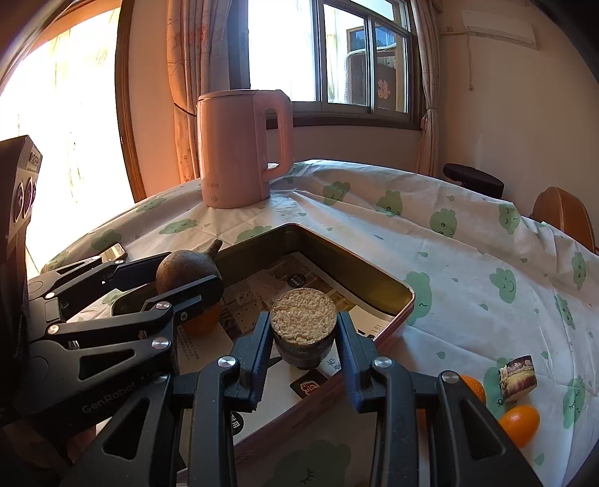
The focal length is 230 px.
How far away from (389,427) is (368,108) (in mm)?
1916

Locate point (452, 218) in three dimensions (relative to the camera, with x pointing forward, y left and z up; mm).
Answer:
(290, -226, 60)

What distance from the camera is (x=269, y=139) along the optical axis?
110.5cm

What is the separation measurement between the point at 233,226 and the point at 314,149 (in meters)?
1.148

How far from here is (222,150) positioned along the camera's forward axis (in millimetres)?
345

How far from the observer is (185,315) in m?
0.106

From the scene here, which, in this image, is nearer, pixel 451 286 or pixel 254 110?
pixel 451 286

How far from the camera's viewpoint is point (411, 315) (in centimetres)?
18.5

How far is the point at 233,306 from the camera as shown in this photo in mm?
203

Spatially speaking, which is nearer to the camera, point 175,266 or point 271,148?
point 175,266

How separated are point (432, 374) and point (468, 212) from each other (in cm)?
26.4

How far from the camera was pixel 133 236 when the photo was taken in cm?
32.8

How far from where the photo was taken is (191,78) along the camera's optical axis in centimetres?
63.3

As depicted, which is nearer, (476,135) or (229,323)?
(229,323)

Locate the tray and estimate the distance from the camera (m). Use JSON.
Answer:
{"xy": [347, 259], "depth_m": 0.195}

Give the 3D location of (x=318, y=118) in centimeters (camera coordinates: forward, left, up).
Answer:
(119.1, -9.5, 83.0)

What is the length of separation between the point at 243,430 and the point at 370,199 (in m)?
0.355

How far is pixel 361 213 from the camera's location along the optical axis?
339 mm
